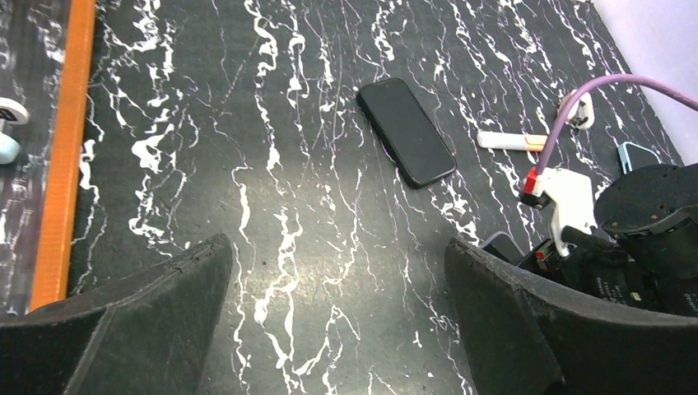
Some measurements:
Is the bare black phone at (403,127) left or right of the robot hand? right
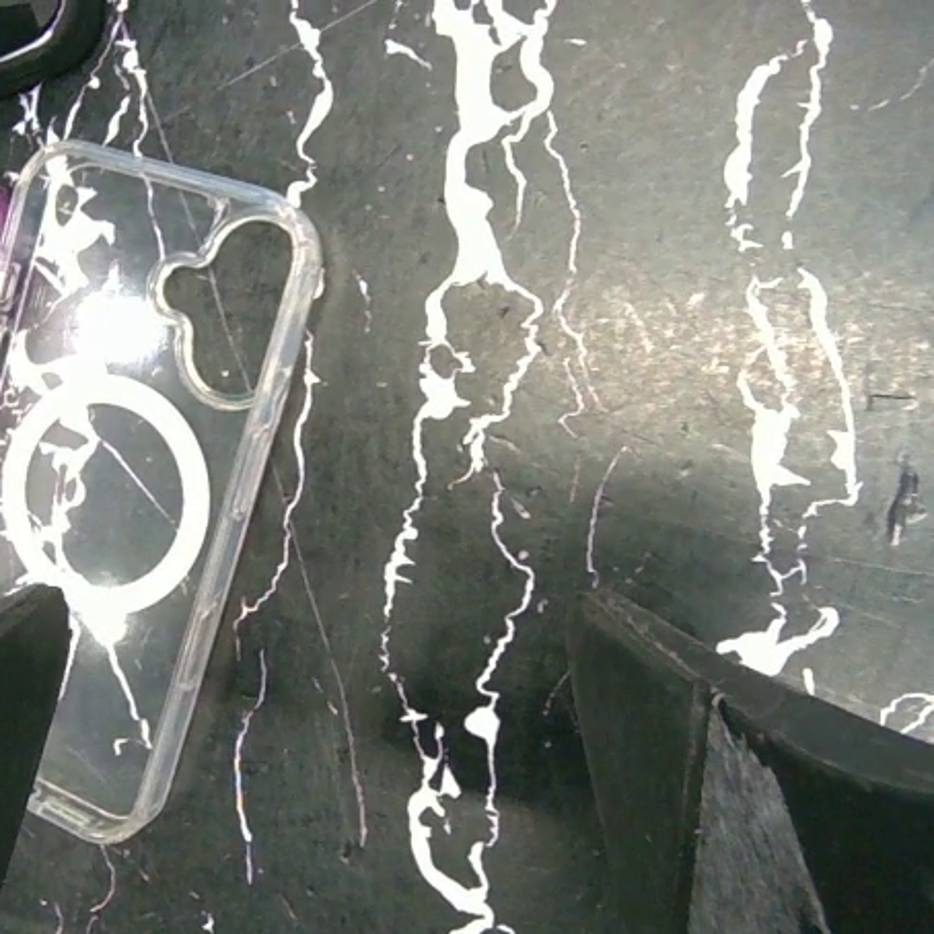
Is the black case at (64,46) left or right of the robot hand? left
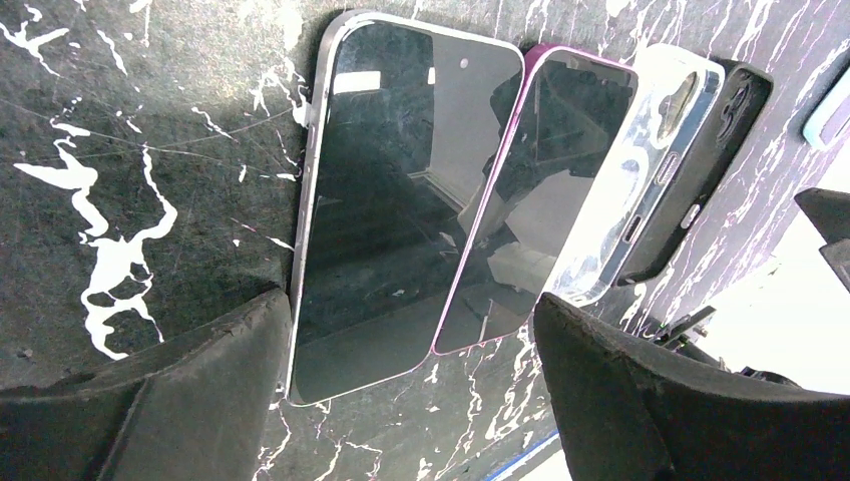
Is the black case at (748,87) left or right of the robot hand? right
